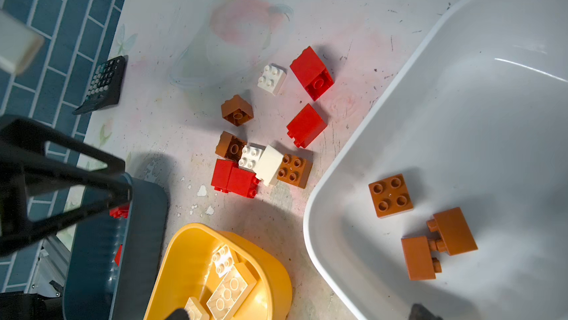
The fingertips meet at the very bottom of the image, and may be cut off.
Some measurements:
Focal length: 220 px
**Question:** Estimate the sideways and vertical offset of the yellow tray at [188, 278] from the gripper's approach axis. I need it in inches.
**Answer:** Move the gripper 5.6 in to the left and 6.1 in down.

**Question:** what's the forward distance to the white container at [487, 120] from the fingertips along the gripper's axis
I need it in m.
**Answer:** I'd say 0.142 m.

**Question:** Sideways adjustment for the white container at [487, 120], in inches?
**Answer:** Roughly 6.9 in to the right.

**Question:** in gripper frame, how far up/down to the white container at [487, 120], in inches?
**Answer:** It's 1.9 in up in the gripper's frame.

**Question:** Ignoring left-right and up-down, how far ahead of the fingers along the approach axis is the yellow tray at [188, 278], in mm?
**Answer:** Around 164 mm to go.

